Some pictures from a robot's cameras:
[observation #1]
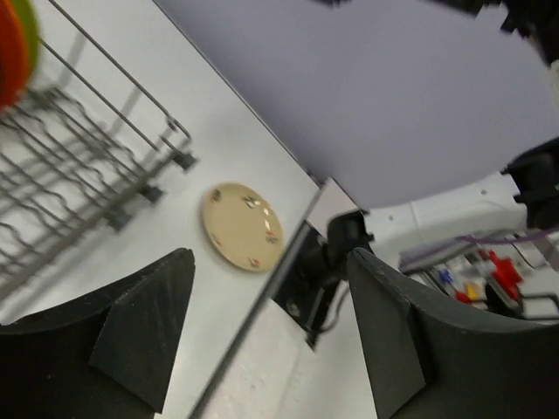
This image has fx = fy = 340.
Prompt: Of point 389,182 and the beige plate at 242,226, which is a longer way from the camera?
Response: point 389,182

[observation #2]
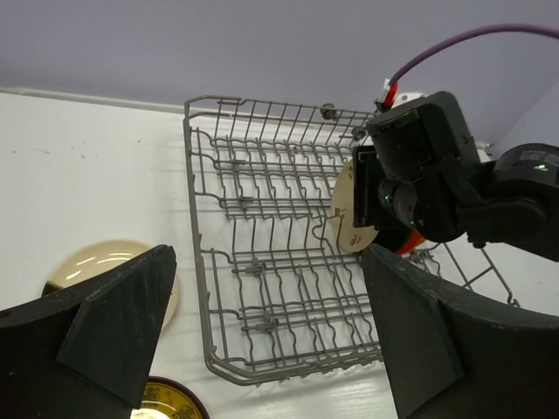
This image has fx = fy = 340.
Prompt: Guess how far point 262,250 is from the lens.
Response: 51.5 centimetres

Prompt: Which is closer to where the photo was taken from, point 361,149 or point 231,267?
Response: point 361,149

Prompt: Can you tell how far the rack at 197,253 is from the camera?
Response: 40.2 centimetres

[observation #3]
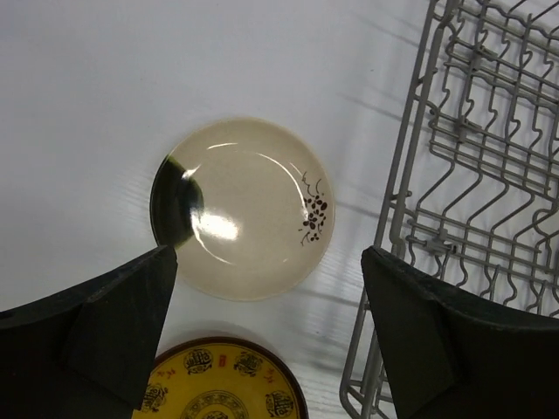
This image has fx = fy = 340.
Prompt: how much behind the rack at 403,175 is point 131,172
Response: 4.0 centimetres

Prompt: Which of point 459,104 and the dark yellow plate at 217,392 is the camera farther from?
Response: point 459,104

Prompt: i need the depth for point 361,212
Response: 31.4 centimetres

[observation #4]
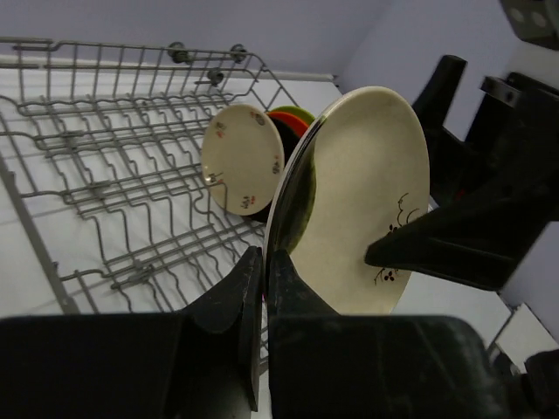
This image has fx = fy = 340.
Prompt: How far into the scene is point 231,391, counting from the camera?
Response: 6.3 centimetres

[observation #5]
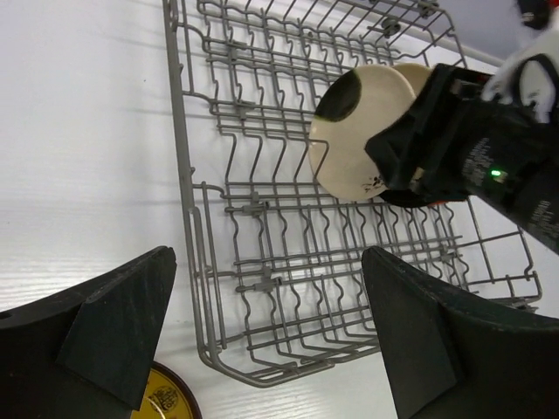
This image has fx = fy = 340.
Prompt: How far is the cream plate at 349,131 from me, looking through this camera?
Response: 40.0 centimetres

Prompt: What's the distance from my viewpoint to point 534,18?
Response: 21.1 centimetres

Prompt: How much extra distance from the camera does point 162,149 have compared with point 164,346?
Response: 4.9 centimetres

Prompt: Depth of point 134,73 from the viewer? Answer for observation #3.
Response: 28.6 centimetres

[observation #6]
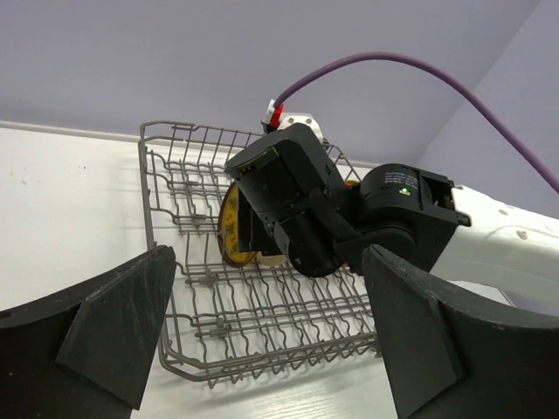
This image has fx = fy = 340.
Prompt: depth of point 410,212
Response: 22.5 centimetres

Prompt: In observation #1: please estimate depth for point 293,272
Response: 57.1 centimetres

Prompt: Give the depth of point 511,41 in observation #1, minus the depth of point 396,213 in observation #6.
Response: 33.4 centimetres

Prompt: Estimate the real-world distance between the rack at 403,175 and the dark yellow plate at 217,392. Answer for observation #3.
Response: 21.9 centimetres

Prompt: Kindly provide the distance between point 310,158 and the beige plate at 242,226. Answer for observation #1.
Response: 32.9 centimetres

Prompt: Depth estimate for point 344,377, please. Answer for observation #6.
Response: 48.5 centimetres

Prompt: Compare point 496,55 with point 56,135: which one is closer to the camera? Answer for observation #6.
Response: point 56,135

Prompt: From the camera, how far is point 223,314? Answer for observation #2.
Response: 39.7 centimetres

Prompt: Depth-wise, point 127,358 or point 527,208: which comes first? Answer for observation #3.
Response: point 127,358

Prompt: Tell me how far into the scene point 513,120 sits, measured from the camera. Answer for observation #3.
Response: 35.8 centimetres

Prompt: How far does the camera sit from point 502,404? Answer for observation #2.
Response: 6.1 centimetres

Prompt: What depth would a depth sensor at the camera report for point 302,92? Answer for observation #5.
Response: 46.0 centimetres

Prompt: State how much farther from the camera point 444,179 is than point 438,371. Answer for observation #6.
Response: 18.7 centimetres

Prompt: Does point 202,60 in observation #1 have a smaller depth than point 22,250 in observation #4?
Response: no

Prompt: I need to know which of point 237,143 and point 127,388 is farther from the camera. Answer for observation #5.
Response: point 237,143

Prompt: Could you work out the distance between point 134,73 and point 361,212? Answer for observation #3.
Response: 23.0 centimetres

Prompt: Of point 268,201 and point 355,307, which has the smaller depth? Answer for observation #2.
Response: point 355,307

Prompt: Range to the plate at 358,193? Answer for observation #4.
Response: 19.8 centimetres

